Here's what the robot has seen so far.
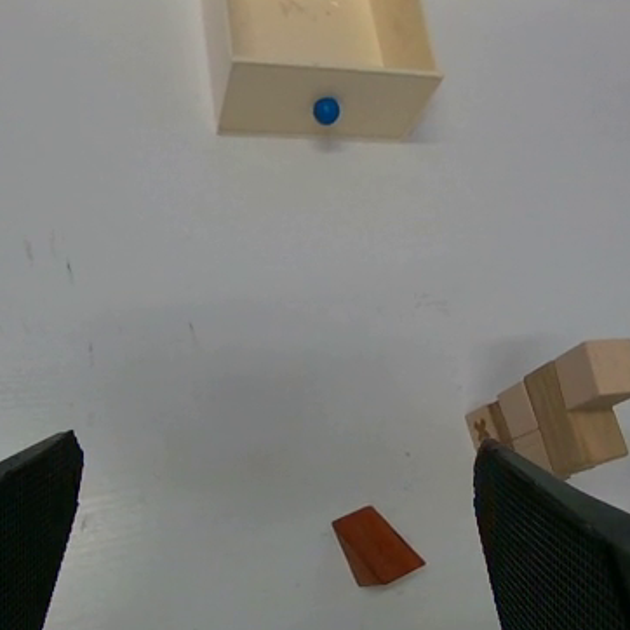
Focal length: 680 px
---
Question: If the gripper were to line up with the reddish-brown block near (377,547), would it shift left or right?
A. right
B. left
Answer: A.

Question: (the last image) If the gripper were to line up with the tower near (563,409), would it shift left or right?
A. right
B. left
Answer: A.

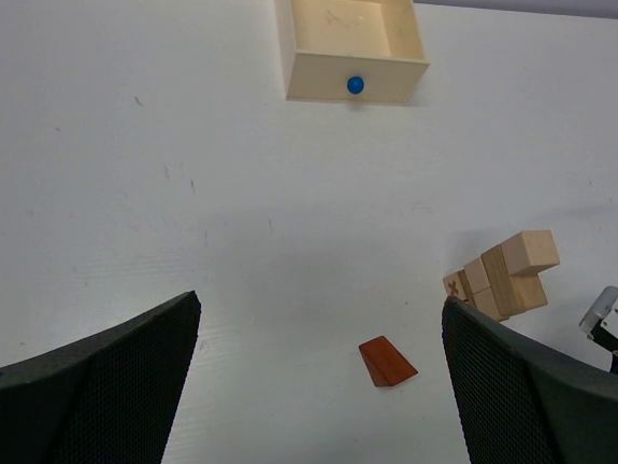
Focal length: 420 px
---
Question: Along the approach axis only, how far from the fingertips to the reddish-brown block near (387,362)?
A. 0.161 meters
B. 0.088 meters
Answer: B.

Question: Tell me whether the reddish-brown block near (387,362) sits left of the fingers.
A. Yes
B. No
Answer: B.

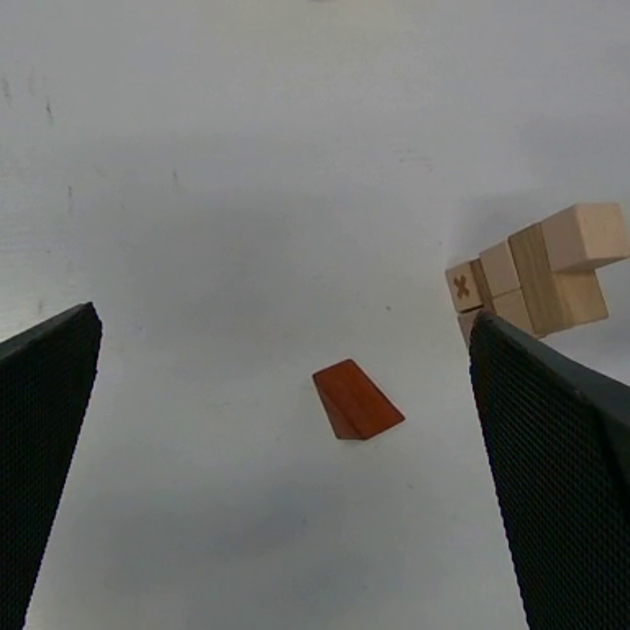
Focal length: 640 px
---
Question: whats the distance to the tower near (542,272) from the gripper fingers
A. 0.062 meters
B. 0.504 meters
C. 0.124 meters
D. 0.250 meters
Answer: D.

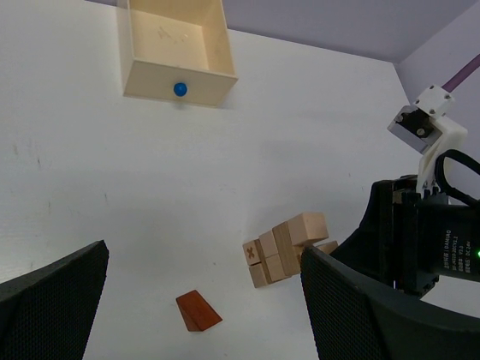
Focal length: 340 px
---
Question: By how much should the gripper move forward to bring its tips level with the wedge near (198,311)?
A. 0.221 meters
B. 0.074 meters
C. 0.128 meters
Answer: B.

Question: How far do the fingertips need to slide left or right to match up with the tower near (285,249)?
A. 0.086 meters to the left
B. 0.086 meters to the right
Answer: B.

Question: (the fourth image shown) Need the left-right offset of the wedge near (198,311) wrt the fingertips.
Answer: 0.015 meters to the left

